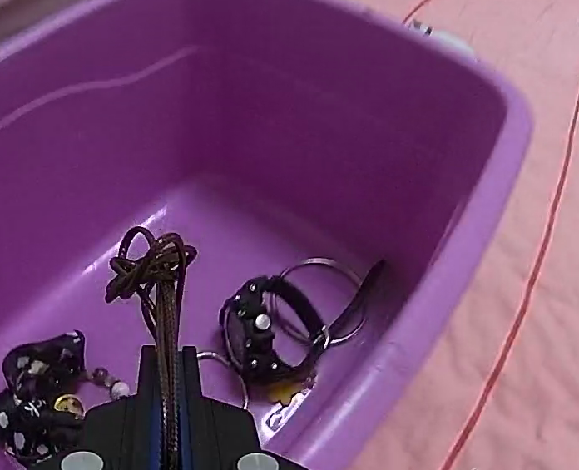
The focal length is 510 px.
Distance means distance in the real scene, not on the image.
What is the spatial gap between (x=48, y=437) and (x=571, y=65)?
2.334ft

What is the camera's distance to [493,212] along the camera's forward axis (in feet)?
0.630

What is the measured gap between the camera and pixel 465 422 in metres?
0.320

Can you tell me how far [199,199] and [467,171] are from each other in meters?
0.226

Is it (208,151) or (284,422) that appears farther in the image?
(208,151)

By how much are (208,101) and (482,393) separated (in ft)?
0.964

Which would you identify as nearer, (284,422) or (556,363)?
(284,422)

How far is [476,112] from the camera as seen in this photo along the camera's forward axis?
263 mm

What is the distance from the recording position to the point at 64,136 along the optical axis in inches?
11.65

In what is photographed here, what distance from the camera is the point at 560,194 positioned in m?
0.449

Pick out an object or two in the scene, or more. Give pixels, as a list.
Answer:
- thin brown cord necklace (154,266)

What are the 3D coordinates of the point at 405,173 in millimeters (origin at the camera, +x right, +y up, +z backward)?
(76, 39, -322)

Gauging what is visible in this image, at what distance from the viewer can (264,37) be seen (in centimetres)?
32.5

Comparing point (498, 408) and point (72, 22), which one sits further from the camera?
point (498, 408)

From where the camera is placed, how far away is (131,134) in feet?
1.136

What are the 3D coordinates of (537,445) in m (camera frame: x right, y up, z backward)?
(0.184, -0.141, -0.309)

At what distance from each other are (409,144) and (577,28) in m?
0.581

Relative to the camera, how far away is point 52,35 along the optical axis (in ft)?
0.828
